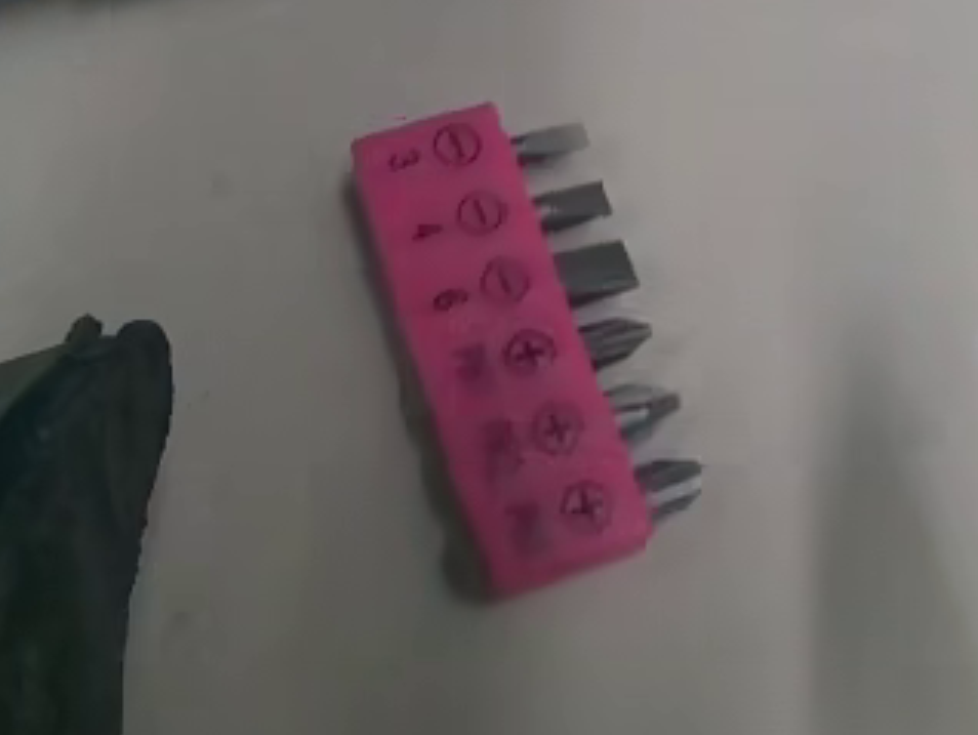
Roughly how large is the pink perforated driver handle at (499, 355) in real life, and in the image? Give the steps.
True size: about 4.5 cm
Opposite edges: (417, 125), (577, 574)
Size in the image = sqrt((577 - 417)^2 + (574 - 125)^2) = 477 px
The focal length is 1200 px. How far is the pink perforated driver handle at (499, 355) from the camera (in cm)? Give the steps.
Depth = focal length * true size / size in the image = 1200 * 4.5 / 477 = 11.3 cm
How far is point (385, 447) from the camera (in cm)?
10.9
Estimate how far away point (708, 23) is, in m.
0.131
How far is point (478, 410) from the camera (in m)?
0.108
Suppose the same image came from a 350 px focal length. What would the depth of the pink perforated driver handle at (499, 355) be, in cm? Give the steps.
Depth = focal length * true size / size in the image = 350 * 4.5 / 477 = 3.3 cm
